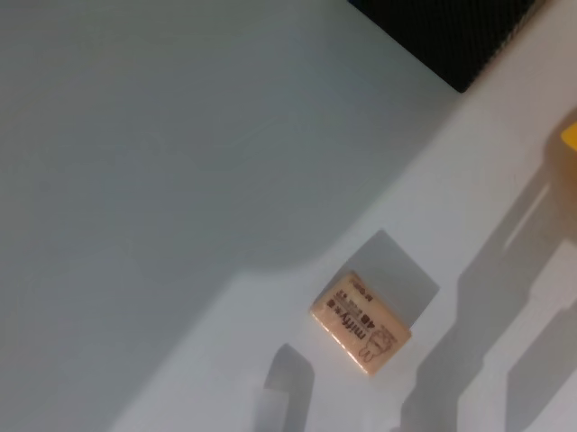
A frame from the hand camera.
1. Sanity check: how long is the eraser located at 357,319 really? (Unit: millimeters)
approx. 32 millimeters
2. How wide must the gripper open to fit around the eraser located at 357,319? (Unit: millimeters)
approx. 21 millimeters
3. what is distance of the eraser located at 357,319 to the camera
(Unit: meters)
approx. 0.193 meters
